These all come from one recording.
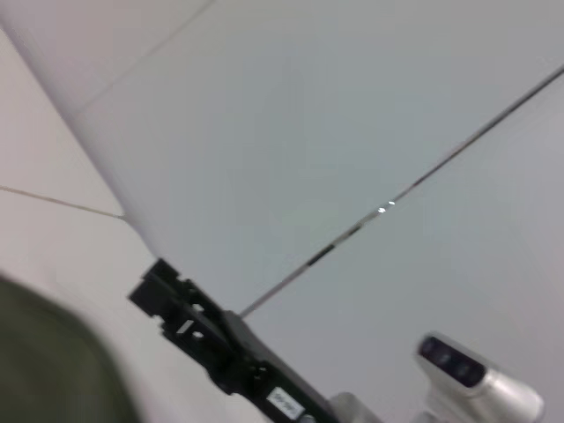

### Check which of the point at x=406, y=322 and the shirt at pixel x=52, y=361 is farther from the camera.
The more distant is the point at x=406, y=322.

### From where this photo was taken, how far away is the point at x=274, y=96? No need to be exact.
It's about 28 inches away.

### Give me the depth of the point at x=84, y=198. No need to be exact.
It's 25 inches away.

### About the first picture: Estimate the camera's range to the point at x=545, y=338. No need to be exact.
I'd say 25 inches.

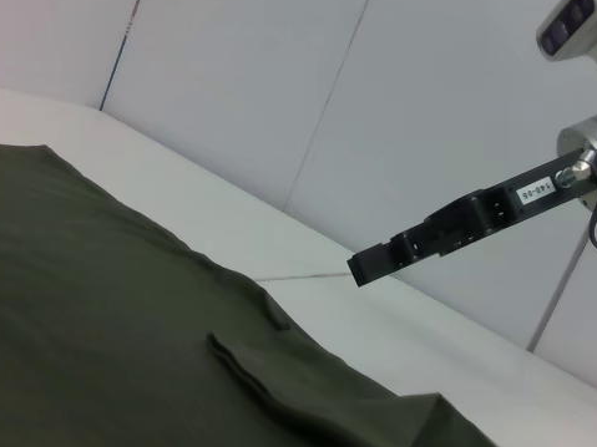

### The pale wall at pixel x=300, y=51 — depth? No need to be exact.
I'd say 41 inches.

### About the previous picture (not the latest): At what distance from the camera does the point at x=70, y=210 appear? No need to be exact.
It's about 23 inches away.

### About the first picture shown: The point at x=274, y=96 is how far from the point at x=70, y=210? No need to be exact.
About 12 inches, straight-line.

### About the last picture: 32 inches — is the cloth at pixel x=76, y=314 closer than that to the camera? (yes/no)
Yes.

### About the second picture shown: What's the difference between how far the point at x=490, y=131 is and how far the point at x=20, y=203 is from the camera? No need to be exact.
Around 10 inches, I think.

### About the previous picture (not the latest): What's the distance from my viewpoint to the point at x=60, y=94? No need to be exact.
It's roughly 31 inches from the lens.

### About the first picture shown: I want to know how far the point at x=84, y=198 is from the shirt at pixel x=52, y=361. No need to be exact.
Best guess: 12 inches.

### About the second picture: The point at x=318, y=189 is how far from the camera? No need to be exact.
The depth is 41 inches.

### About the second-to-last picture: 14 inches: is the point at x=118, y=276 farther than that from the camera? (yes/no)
Yes.

